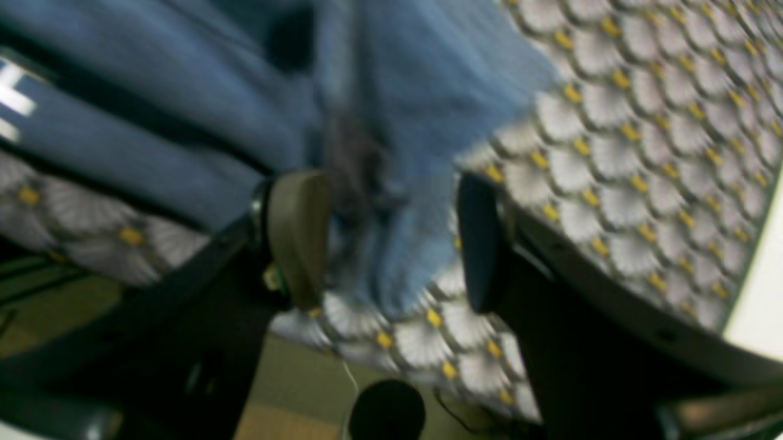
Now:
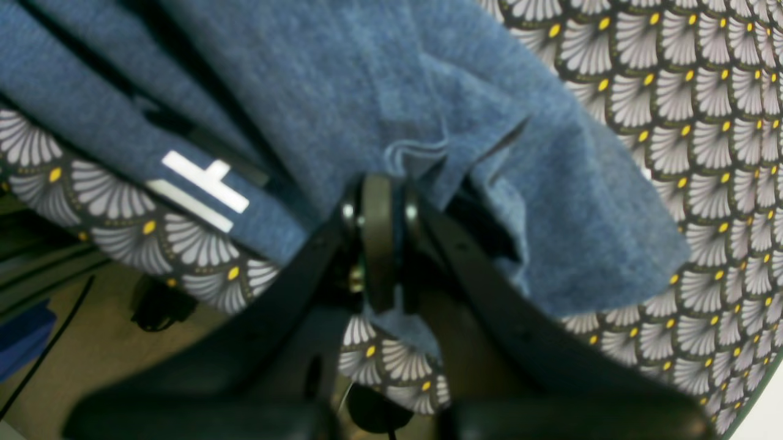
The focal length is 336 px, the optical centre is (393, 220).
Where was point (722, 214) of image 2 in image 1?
[614, 63]
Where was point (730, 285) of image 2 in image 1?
[649, 142]
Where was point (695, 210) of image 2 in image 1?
[582, 64]
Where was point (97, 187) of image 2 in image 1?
out of view
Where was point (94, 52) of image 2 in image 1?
out of view
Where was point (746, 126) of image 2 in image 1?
out of view
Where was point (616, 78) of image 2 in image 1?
out of view
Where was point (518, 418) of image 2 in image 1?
on the gripper
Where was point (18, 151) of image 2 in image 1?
out of view
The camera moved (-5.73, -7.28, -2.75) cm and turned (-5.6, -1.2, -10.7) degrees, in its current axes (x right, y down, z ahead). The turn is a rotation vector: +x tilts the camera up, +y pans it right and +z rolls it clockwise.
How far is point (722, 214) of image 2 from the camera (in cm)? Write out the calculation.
Match in image 1: (614, 63)
Lens distortion: small
Without the rotation = (614, 63) rotated by (5.6, 1.2, 10.7) degrees = (665, 67)
Parallax in y = 67 - 214 = -147 px
Pixels from centre = 67 - 220 = -153 px
Depth = (focal length × move down - pixels from centre × move ahead) / parallax = (336 × (-7.28) - (-153) × (-2.75)) / (-147) = (-2446.08 - 420.75) / (-147) = -2866.83 / (-147) = 19.5 cm
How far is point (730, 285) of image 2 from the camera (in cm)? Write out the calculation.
Match in image 1: (649, 142)
Lens distortion: small
Without the rotation = (649, 142) rotated by (5.6, 1.2, 10.7) degrees = (679, 157)
Parallax in y = 157 - 285 = -128 px
Pixels from centre = 157 - 220 = -63 px
Depth = (focal length × move down - pixels from centre × move ahead) / parallax = (336 × (-7.28) - (-63) × (-2.75)) / (-128) = (-2446.08 - 173.25) / (-128) = -2619.33 / (-128) = 20.5 cm
